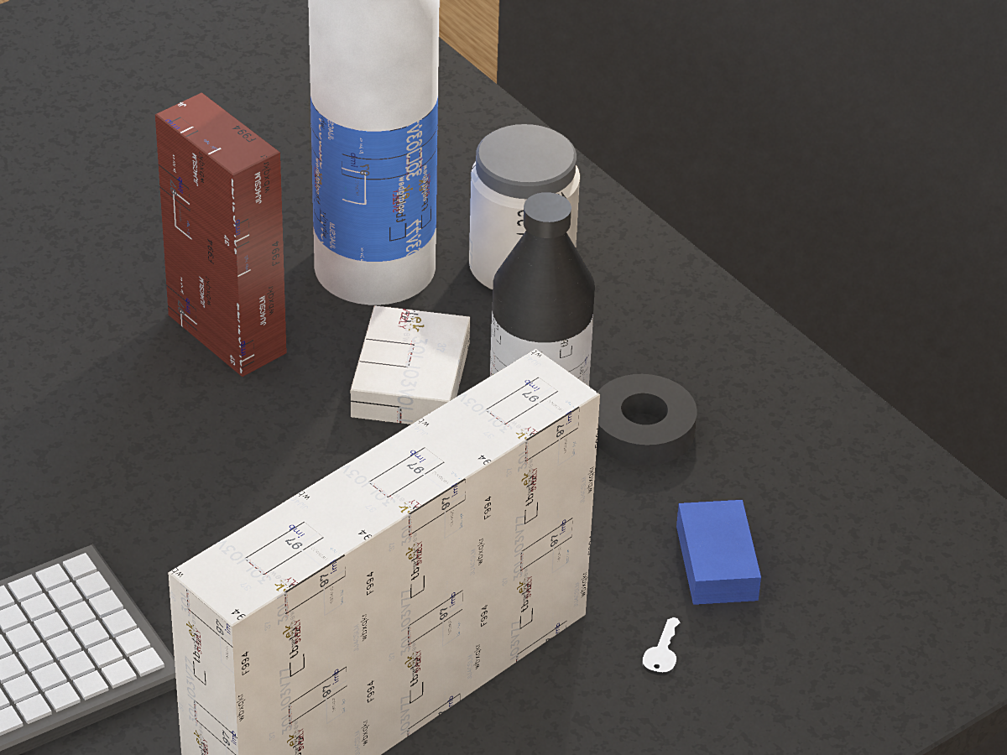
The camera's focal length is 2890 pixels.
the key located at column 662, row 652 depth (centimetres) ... 182
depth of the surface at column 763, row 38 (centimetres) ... 239
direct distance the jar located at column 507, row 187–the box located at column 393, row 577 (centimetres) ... 43
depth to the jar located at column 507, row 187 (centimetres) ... 201
